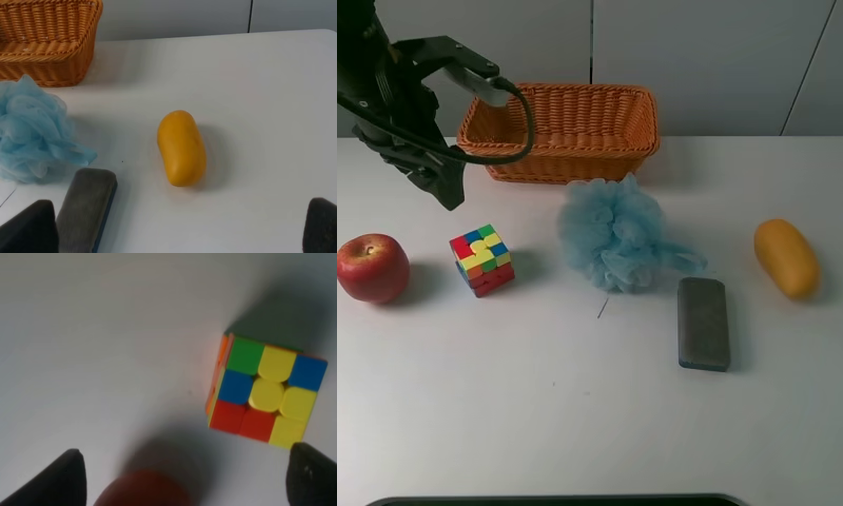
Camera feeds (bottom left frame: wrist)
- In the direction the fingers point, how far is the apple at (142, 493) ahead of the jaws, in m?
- 0.060 m.
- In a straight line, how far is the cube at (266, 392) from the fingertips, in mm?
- 91 mm.
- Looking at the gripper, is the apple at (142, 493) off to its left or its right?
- Left.
